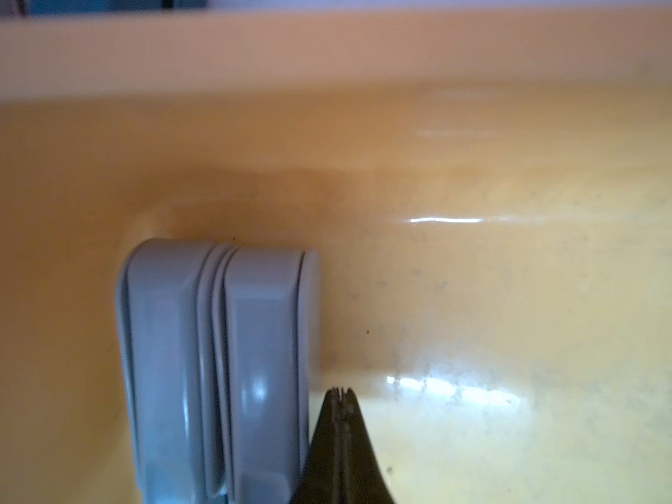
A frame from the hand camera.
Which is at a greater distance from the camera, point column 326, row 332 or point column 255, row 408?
Probably point column 326, row 332.
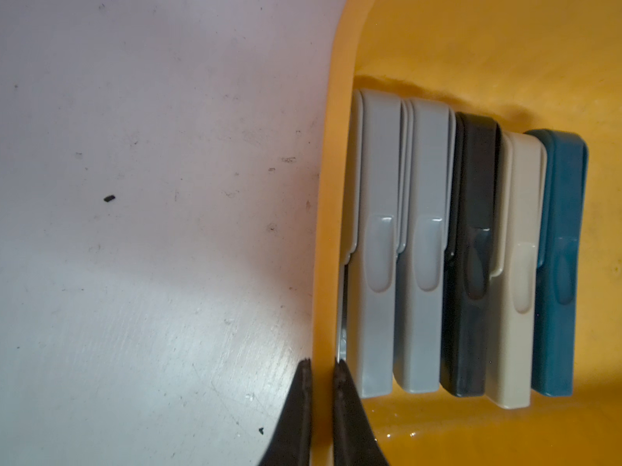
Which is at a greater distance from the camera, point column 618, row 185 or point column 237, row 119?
Probably point column 618, row 185.
